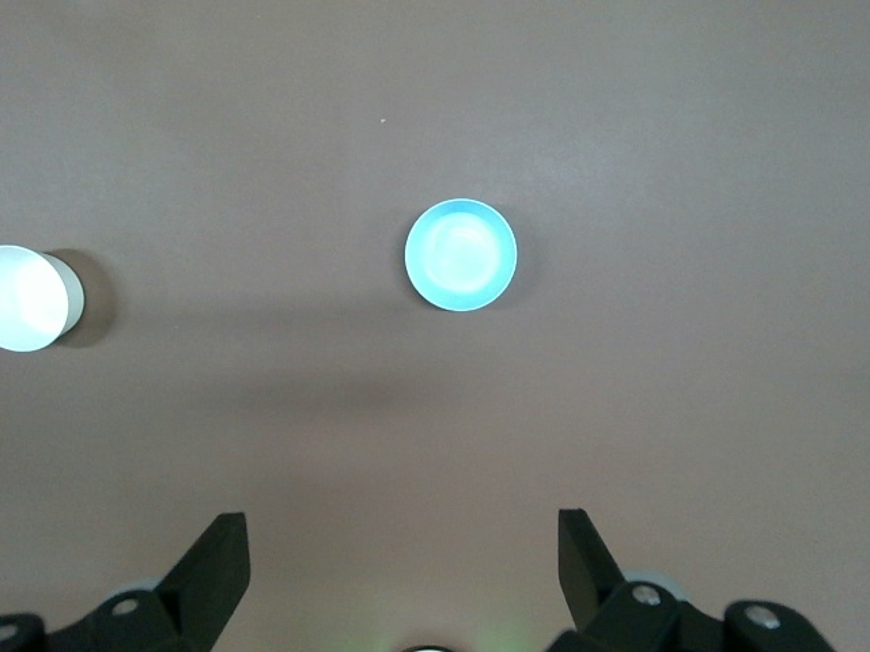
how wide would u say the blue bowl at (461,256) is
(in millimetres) Somewhere near 124 millimetres.
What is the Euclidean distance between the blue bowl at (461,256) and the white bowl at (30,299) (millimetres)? About 486 millimetres, straight-line.
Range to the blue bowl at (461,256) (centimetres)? It's 59.8 centimetres away.
